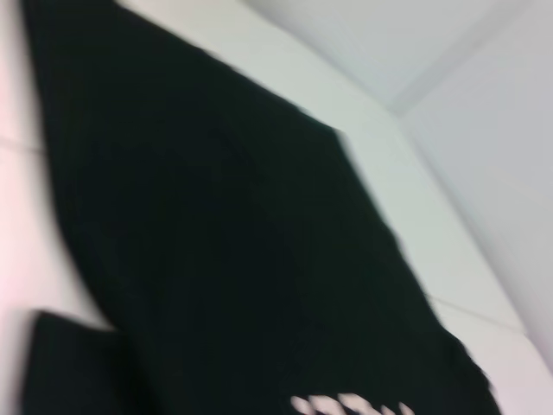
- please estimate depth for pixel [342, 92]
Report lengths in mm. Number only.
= 939
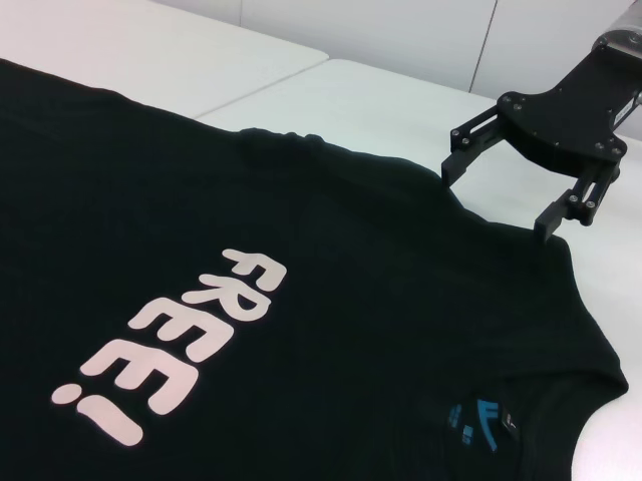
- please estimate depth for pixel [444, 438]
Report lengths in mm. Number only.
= 296
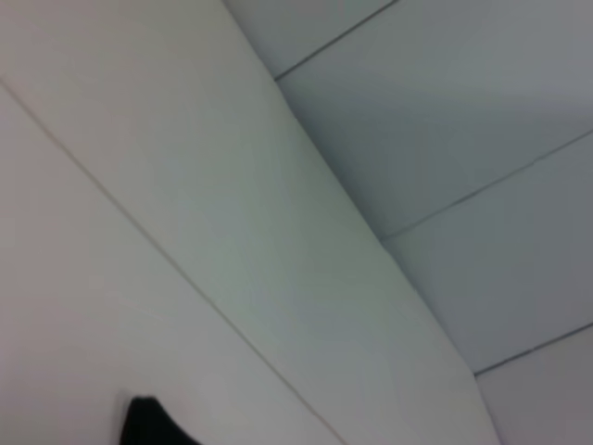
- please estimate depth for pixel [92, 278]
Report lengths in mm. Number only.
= 269
